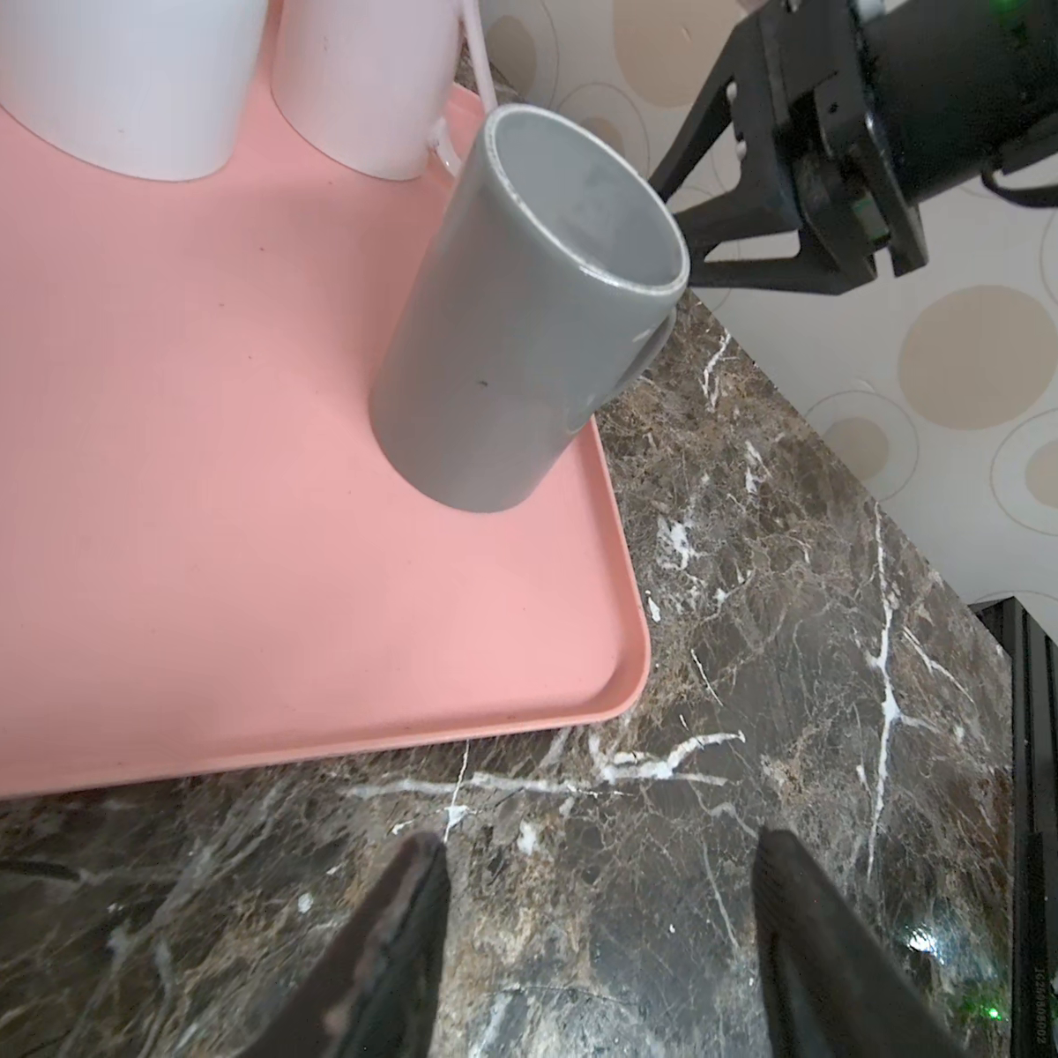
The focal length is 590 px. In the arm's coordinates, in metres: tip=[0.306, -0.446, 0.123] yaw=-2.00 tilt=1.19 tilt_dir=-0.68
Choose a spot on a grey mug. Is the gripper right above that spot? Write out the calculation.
Grey mug: pixel (534, 324)
Going straight down, the gripper lands at: (395, 935)
Gap right in the image ≈ -0.015 m (as if seen from straight overhead; perspective puts the point's pixel right of the landing spot)
Gap up in the image ≈ 0.138 m
Image right, in the arm's axes = (cos(yaw), sin(yaw)) = (cos(-2.00), sin(-2.00)) = (-0.416, -0.909)
Image up, in the arm's axes = (-sin(yaw), cos(yaw)) = (0.909, -0.416)
Move = gap right * image right + gap up * image up = -0.015 * (-0.416, -0.909) + 0.138 * (0.909, -0.416) = (0.132, -0.044) m
New position = tip + move = (0.306, -0.446) + (0.132, -0.044) = (0.438, -0.490) m
Length of the move = sqrt(0.132^2 + (-0.044)^2) = 0.139 m
Lined up (within 0.02 m)? 0.139 >= 0.02, so no
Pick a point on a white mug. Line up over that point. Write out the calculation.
White mug: pixel (123, 78)
Going straight down, the gripper lands at: (395, 935)
Gap right in the image ≈ -0.154 m
Gap up in the image ≈ 0.224 m
Image right, in the arm's axes = (cos(yaw), sin(yaw)) = (cos(-2.00), sin(-2.00)) = (-0.416, -0.909)
Image up, in the arm's axes = (-sin(yaw), cos(yaw)) = (0.909, -0.416)
Move = gap right * image right + gap up * image up = -0.154 * (-0.416, -0.909) + 0.224 * (0.909, -0.416) = (0.268, 0.047) m
New position = tip + move = (0.306, -0.446) + (0.268, 0.047) = (0.574, -0.399) m
Length of the move = sqrt(0.268^2 + 0.047^2) = 0.272 m
Lined up before the move (within 0.02 m)? 0.272 >= 0.02, so no
